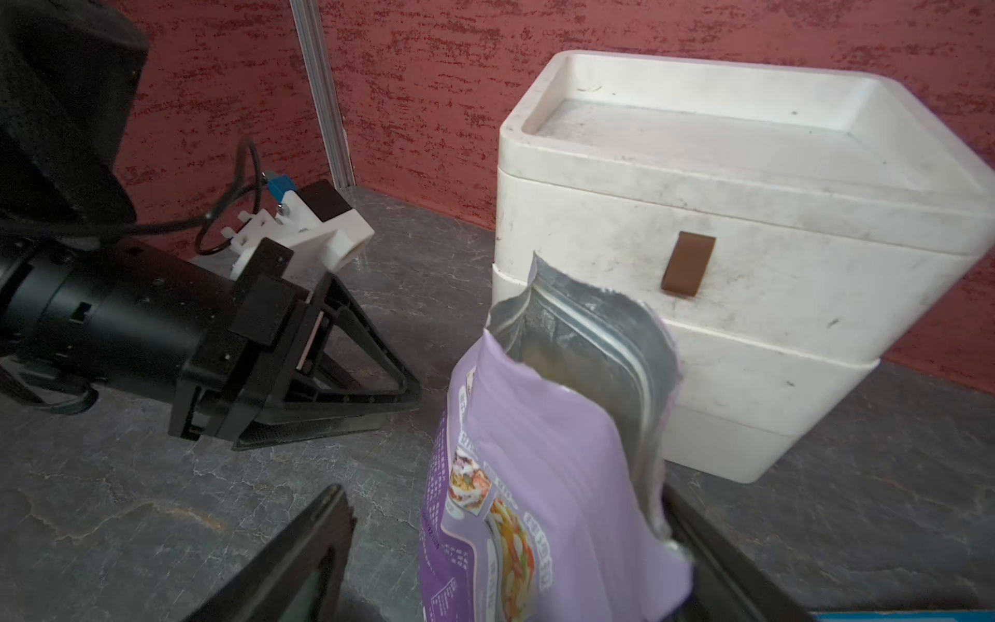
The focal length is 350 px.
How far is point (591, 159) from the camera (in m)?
0.207
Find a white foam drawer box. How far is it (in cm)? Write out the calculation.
Location: (762, 141)
Endpoints: (551, 60), (879, 356)
Apparent size = √((879 − 551)² + (356 − 60)²) = 442 px
Physical size ≈ 31.6 cm
Depth = focal length × physical size ÷ apparent size = 350 × 31.6 ÷ 442 = 25.0 cm
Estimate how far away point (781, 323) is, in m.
0.223
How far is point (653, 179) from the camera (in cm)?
20.1
